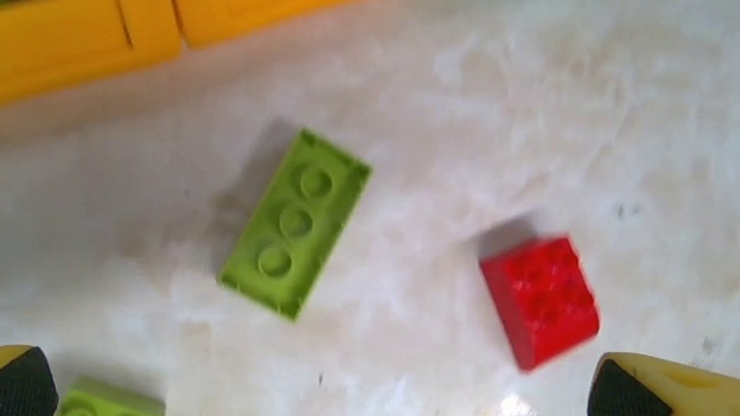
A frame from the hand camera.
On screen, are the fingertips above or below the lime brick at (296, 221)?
below
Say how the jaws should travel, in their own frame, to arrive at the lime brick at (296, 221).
left: 8 mm, down: 30 mm and forward: 103 mm
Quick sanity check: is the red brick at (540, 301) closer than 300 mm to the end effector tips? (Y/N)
Y
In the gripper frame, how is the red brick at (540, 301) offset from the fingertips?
right: 84 mm, down: 61 mm and forward: 97 mm
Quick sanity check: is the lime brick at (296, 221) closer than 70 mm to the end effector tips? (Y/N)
N
